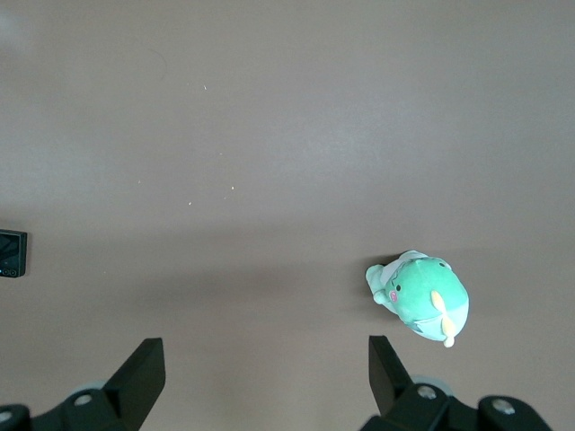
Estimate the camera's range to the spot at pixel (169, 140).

approximately 60.7 cm

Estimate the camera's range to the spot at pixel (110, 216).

approximately 62.4 cm

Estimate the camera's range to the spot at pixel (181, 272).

approximately 63.2 cm

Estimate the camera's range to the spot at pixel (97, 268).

approximately 63.6 cm

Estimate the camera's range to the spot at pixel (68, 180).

approximately 61.9 cm

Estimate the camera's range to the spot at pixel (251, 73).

approximately 59.1 cm

